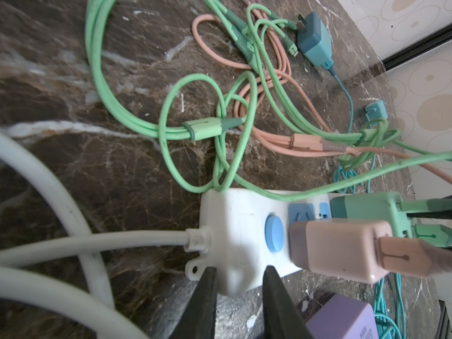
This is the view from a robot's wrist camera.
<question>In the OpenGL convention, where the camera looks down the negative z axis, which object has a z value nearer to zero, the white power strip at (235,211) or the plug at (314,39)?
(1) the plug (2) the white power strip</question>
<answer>(2) the white power strip</answer>
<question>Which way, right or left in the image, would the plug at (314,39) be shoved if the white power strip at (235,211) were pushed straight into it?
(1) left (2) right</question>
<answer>(2) right</answer>
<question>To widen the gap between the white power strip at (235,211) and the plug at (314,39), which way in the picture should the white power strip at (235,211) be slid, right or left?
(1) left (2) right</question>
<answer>(1) left</answer>
